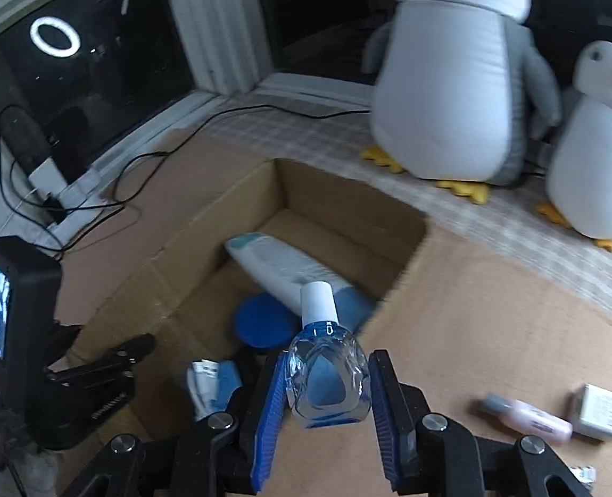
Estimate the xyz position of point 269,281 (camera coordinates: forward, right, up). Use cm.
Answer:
(24.8, -2.8, -2.5)

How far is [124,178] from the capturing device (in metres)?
0.462

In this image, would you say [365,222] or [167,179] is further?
[167,179]

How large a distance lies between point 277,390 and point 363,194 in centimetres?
19.3

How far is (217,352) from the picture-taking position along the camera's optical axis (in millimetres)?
249

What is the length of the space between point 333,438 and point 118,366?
0.160 meters

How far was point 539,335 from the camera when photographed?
211mm

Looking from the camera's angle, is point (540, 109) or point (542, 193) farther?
point (542, 193)

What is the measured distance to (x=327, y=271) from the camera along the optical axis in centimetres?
24.8

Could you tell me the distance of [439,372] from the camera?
213 mm

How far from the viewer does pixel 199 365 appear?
0.695ft

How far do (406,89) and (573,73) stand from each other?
0.592 ft

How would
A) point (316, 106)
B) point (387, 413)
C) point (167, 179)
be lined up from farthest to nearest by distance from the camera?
1. point (316, 106)
2. point (167, 179)
3. point (387, 413)

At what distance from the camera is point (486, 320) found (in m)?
0.231

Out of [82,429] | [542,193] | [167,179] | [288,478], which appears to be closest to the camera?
[82,429]

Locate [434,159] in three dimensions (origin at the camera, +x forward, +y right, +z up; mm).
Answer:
(306, 128, 92)

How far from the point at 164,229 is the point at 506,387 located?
380 mm

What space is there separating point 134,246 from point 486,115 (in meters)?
0.403

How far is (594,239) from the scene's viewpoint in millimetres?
257

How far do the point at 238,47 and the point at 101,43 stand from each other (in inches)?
9.84

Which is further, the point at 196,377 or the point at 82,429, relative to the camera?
the point at 196,377

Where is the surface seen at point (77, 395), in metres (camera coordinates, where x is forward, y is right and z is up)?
(0.148, -0.141, -0.084)

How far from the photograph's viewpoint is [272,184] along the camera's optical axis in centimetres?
31.6
